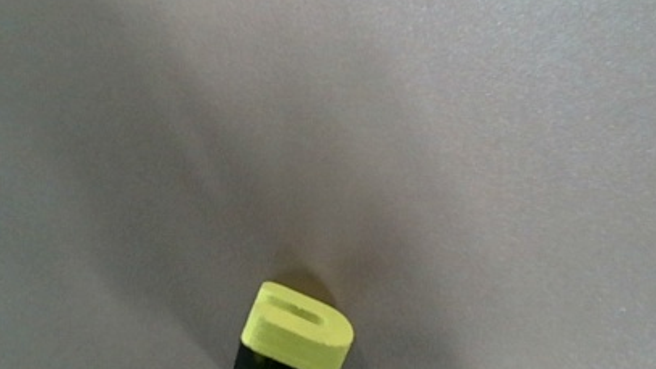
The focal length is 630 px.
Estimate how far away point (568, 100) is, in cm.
14.3
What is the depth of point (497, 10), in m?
0.141
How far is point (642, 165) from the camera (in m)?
0.143
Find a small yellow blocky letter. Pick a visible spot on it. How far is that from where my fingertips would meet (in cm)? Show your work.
Where the fingertips would meet: at (270, 367), depth ≈ 16.4 cm
Small yellow blocky letter: at (292, 329), depth ≈ 13.2 cm
Forward = object depth − fingertip depth = 13.2 − 16.4 = -3.2 cm
Right of the fingertips ≈ 0.7 cm
Down from the fingertips ≈ -2.0 cm
Straight-line distance = √(forward² + right² + down²) = √((-3.2)² + 0.7² + (-2.0)²) = 3.8 cm
